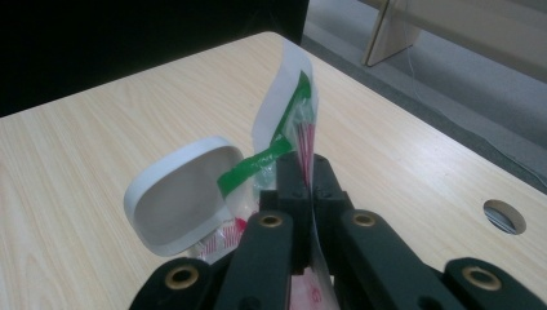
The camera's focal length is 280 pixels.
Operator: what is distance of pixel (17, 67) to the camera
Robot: 0.572 metres
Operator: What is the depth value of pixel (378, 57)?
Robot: 1.654 metres
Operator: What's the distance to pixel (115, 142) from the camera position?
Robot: 0.383 metres
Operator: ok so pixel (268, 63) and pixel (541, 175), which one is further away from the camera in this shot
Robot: pixel (541, 175)
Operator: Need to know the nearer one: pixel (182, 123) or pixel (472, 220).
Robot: pixel (472, 220)
